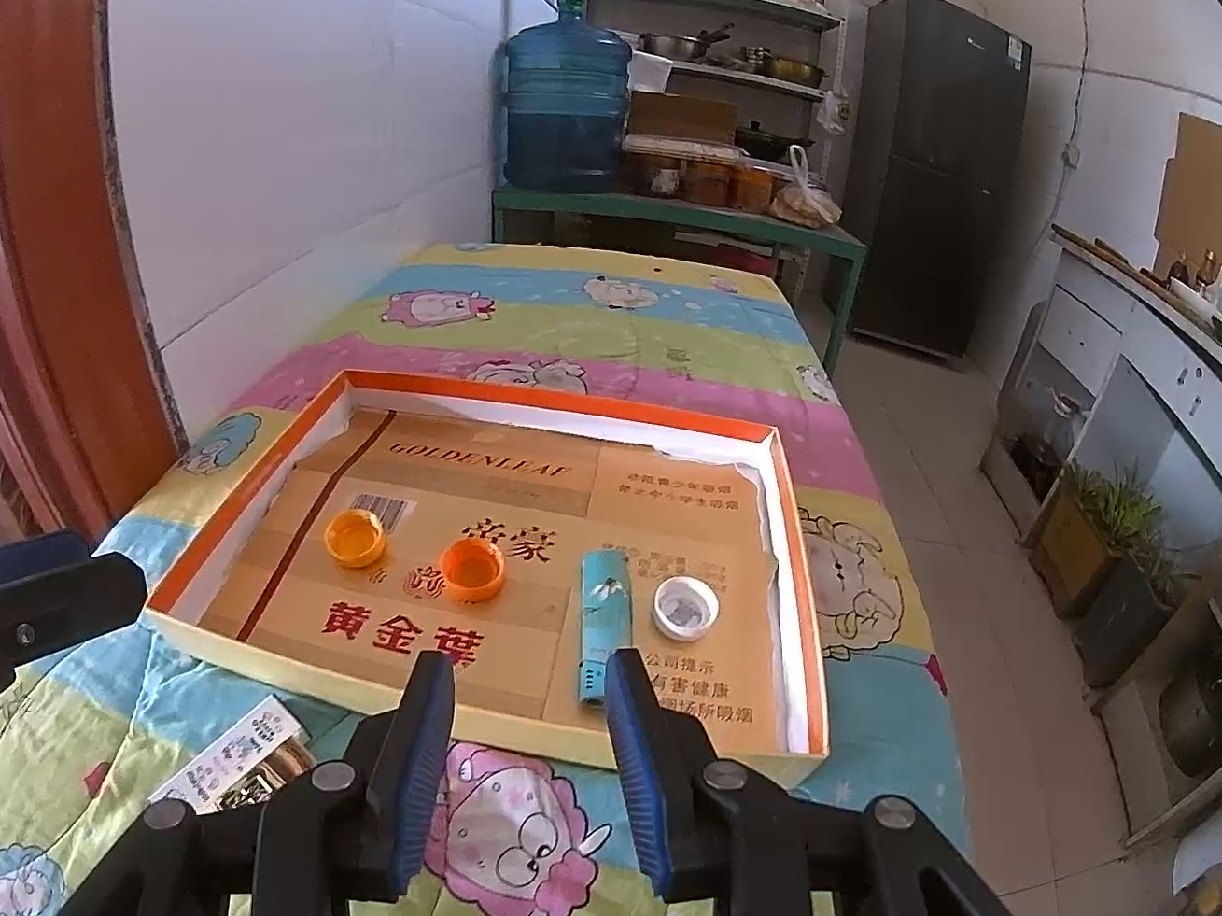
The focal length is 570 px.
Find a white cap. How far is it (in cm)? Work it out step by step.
Pixel: (687, 605)
Endpoints: (653, 608), (718, 608)
Size in the image = 718 - 653 = 65 px
Actual size ≈ 3.2 cm
Depth = focal length * actual size / size in the image = 570 * 3.2 / 65 = 28.1 cm
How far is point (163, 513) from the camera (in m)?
0.315
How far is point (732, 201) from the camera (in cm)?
106.3
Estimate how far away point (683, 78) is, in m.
1.722
